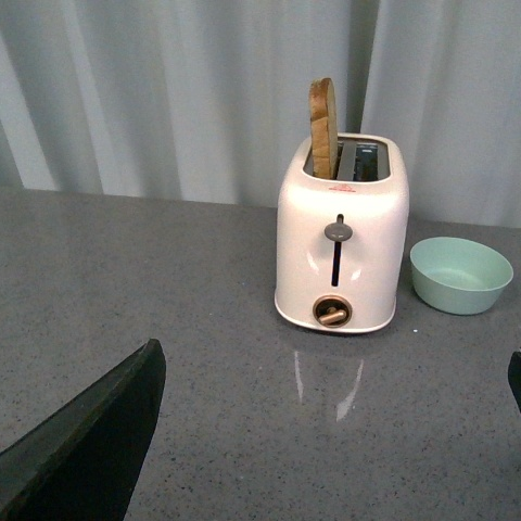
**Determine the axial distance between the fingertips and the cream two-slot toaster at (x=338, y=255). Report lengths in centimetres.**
about 26.9 centimetres

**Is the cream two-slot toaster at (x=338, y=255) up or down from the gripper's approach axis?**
down

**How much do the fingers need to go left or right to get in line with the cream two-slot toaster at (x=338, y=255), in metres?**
0.031 metres to the right

